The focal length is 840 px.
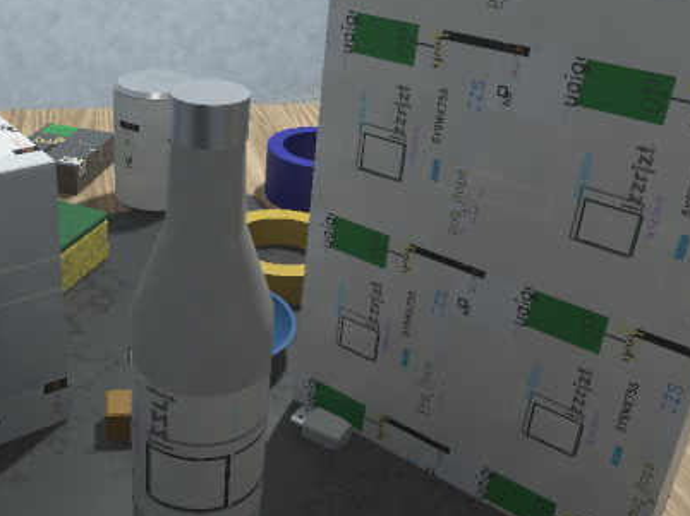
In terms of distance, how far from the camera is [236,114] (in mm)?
294

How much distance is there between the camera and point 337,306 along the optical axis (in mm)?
471

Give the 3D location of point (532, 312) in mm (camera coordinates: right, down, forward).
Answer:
(85, 24, 407)

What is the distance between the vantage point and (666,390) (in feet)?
1.269

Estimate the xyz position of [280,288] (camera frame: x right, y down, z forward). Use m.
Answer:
(-0.047, 0.022, 0.604)

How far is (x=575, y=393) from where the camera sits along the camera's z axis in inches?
16.18

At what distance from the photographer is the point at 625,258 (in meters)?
0.374

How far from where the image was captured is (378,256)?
44.3 cm

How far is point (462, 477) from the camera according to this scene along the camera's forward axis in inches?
18.39

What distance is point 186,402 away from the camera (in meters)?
0.331

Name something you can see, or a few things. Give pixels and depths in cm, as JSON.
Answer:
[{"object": "plug", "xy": [321, 427], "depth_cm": 48.2}, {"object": "box", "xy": [551, 177], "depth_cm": 37.7}, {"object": "can", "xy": [143, 138], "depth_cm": 67.6}]
